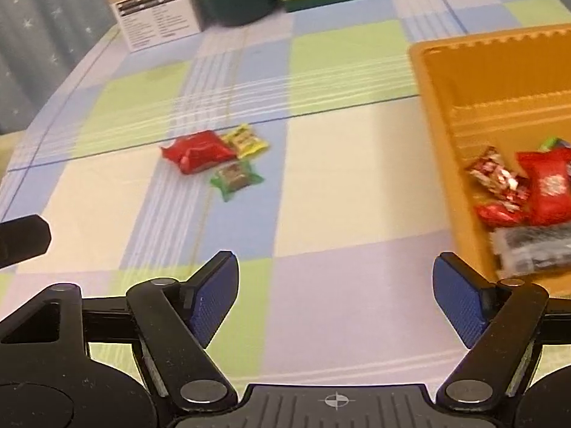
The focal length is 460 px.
> Dragging the red snack packet at 197,152 to the right in the image: away from the centre or toward the centre?
Toward the centre.
> If this picture were projected onto a translucent screen, which side would the red snack packet at 197,152 be on for someone watching from behind it: right or left?
Right.
